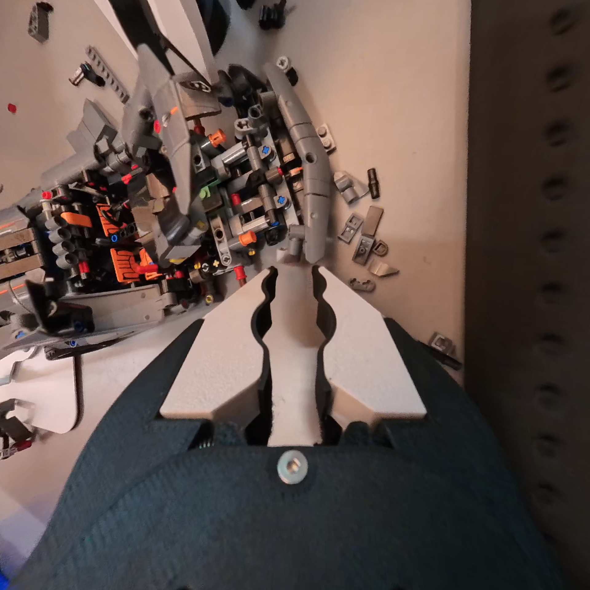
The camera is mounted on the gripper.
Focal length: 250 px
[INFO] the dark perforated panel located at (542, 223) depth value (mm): 104
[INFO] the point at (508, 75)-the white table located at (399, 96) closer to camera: point at (508, 75)
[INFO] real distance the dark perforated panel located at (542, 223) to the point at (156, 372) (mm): 158
